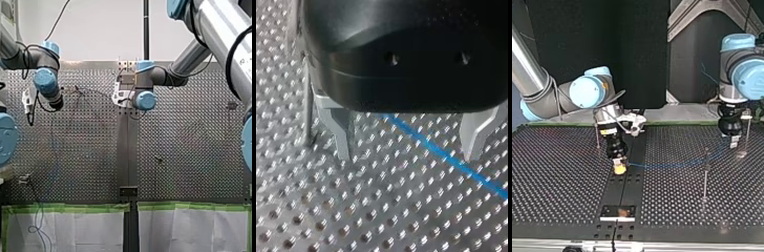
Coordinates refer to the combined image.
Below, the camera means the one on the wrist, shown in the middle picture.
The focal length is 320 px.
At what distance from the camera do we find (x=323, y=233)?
27.0 centimetres

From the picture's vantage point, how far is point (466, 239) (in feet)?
0.959

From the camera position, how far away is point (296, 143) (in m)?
0.314

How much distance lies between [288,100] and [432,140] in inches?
6.31

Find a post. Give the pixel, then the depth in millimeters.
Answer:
[309, 114], 287 millimeters

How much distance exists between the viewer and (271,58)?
37.1 centimetres

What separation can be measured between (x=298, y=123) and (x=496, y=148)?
0.723 feet

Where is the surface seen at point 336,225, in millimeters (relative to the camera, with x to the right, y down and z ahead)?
(-40, 87, 276)

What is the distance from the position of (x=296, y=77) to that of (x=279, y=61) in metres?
0.030

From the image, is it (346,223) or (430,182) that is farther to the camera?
(430,182)

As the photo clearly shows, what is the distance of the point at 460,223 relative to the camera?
0.985 ft

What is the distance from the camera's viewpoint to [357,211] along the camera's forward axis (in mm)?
287

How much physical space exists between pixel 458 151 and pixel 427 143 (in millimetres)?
35

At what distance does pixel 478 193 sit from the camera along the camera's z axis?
0.323 m

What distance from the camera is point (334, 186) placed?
0.972ft

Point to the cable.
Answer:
(453,162)

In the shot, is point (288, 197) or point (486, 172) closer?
point (288, 197)

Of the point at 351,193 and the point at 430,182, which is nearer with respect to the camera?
the point at 351,193

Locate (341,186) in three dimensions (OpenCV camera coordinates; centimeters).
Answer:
(-3.8, 5.7, 29.8)
